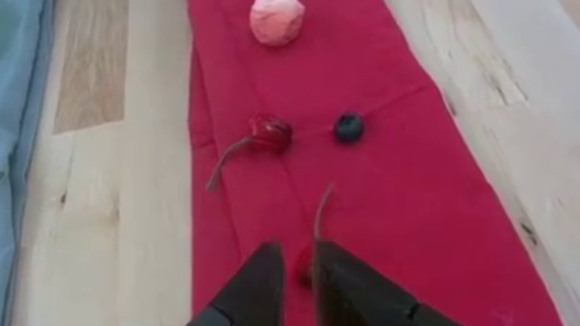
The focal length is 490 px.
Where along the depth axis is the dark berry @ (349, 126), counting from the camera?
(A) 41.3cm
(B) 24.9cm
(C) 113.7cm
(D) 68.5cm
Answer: B
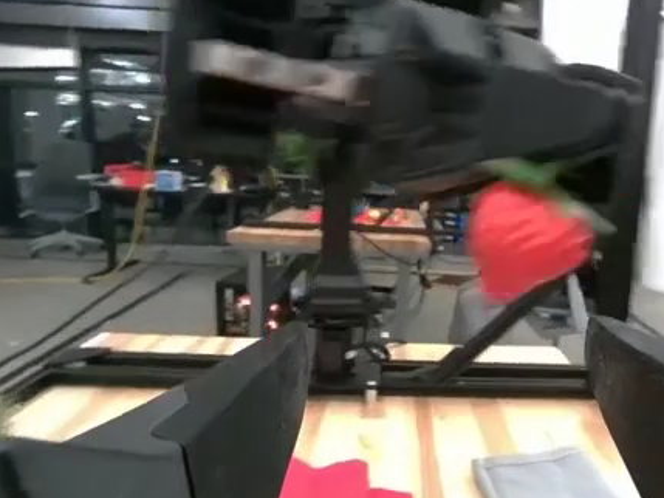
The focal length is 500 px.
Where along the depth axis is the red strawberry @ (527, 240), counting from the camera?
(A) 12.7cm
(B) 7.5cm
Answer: A
